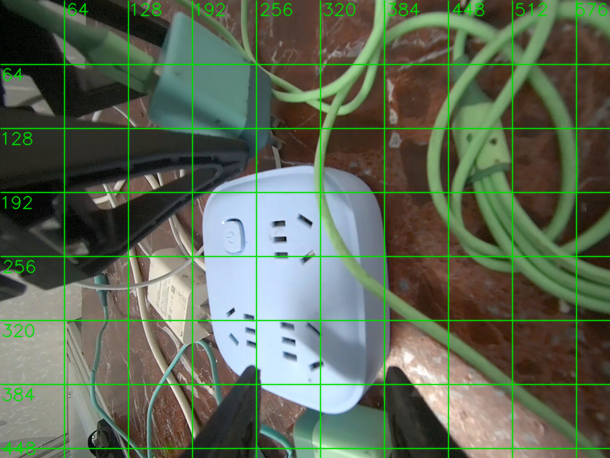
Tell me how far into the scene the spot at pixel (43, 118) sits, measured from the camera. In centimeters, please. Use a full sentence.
The distance between the lens and the spot at pixel (43, 118) is 7.1 cm.
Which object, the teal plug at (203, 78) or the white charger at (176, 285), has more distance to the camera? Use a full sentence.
For the teal plug at (203, 78) versus the white charger at (176, 285), the deeper object is the white charger.
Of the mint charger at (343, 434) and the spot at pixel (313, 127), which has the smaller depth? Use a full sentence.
Looking at the mint charger at (343, 434) and the spot at pixel (313, 127), the camera sits closer to the mint charger at (343, 434).
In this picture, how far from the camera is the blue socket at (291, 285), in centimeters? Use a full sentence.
The scene depth at the blue socket at (291, 285) is 11.1 cm.
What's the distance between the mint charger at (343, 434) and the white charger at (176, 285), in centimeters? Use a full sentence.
Taking depth into account, the mint charger at (343, 434) and the white charger at (176, 285) are 14.0 cm apart.
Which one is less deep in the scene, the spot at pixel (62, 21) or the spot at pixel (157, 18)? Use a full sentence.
When the spot at pixel (62, 21) and the spot at pixel (157, 18) are compared by distance to the camera, the closer is the spot at pixel (62, 21).
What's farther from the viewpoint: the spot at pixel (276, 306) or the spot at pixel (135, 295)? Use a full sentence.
Checking the spot at pixel (276, 306) against the spot at pixel (135, 295), the farther from the camera turns out to be the spot at pixel (135, 295).
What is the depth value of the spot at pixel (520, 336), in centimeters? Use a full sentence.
The spot at pixel (520, 336) appears at a camera distance of 8.6 cm.
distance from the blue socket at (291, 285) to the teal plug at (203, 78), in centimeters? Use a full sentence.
The actual distance between the blue socket at (291, 285) and the teal plug at (203, 78) is close to 8.5 cm.
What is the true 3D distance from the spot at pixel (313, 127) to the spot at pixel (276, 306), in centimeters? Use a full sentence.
The direct distance between the spot at pixel (313, 127) and the spot at pixel (276, 306) works out to 8.6 cm.
